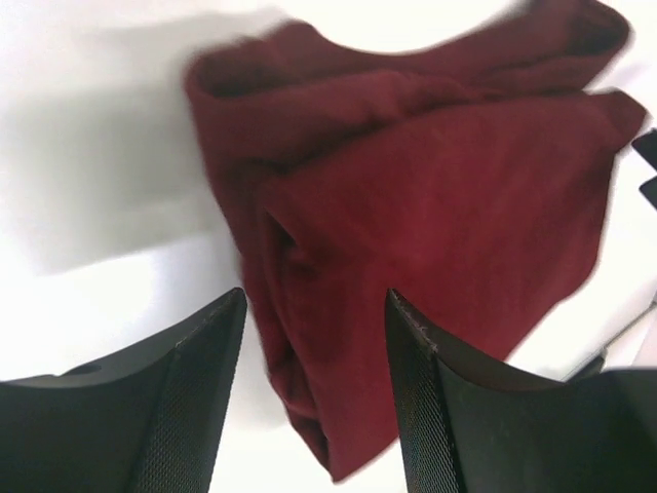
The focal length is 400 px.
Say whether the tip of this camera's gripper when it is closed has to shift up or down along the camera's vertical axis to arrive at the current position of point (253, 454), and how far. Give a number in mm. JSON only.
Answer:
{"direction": "down", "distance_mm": 107}

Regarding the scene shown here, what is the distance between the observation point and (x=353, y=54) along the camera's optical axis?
0.165 m

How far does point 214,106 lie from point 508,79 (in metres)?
0.164

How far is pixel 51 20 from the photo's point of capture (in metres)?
0.113

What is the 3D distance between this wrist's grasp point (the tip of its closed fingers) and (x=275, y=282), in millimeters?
23

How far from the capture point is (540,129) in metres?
0.219

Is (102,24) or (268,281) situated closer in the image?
(102,24)

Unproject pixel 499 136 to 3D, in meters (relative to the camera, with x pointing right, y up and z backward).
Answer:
(0.087, 0.058, -0.204)

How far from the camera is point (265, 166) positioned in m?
0.152

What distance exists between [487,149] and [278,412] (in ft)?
0.616

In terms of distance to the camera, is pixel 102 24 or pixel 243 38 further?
pixel 243 38

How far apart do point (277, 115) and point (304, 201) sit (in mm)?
32

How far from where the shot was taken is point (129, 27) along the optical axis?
0.124 m

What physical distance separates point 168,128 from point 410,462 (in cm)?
13.0

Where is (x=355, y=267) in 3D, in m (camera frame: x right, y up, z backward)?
(0.012, -0.007, -0.173)

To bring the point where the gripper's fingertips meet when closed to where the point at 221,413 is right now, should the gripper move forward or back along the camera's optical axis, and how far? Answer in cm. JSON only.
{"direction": "back", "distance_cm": 2.9}

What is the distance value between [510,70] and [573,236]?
12.4 cm

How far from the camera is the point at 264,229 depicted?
0.156 m

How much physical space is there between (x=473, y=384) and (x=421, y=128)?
0.436ft

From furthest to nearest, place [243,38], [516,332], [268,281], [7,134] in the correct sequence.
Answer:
[516,332] → [268,281] → [243,38] → [7,134]

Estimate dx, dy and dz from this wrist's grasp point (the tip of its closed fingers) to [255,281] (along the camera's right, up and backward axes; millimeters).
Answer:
(-26, 3, -29)

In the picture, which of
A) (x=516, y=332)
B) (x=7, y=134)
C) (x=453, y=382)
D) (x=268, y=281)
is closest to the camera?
(x=453, y=382)

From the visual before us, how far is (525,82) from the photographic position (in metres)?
0.220

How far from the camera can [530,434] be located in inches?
1.90

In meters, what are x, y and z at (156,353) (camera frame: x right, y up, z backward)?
(-0.037, -0.022, -0.086)

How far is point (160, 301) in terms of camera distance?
0.551ft

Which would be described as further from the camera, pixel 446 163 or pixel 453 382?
pixel 446 163
